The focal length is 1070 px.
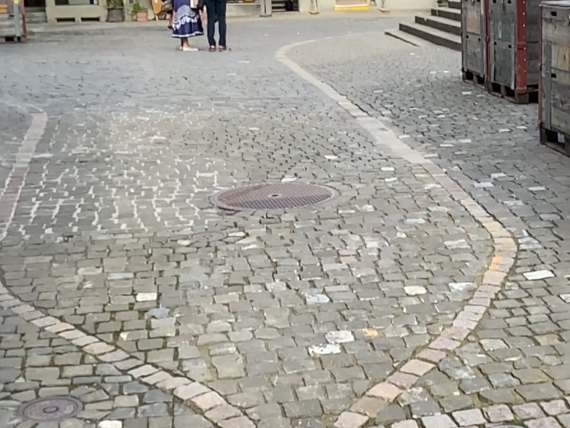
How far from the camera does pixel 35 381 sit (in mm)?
3537

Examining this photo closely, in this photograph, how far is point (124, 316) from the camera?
412 centimetres

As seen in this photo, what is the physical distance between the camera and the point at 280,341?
3.83 metres

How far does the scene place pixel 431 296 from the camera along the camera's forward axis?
4.21 meters

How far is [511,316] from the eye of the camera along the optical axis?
3924 millimetres

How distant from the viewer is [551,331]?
12.2 feet

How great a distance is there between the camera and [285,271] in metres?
4.58

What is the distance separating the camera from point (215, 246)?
4.97 m
